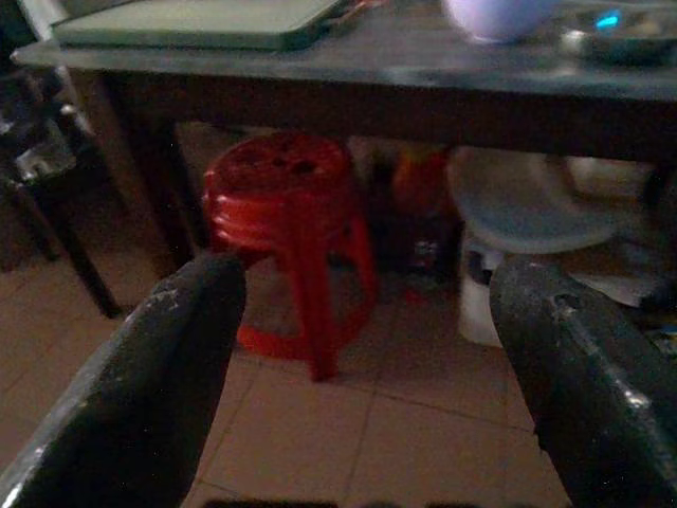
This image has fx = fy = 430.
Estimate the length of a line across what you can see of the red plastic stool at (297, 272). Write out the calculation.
Physical span ≈ 55.4 cm
Opposite edges: (266, 136), (323, 380)
Span in pixels = √((323 − 266)² + (380 − 136)²) = 251 px
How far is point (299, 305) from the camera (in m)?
0.850
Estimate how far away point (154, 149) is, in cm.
71.7
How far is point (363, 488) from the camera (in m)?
0.821
